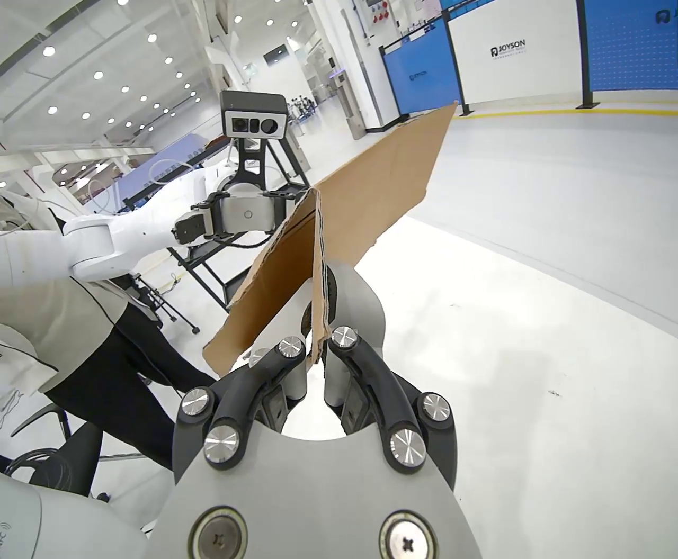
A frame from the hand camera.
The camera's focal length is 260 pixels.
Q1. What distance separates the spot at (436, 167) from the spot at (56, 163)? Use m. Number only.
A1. 6.02

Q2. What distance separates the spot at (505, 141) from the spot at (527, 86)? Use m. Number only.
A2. 0.75

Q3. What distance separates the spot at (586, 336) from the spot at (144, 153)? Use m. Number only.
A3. 6.63

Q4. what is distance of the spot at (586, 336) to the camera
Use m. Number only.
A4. 0.28

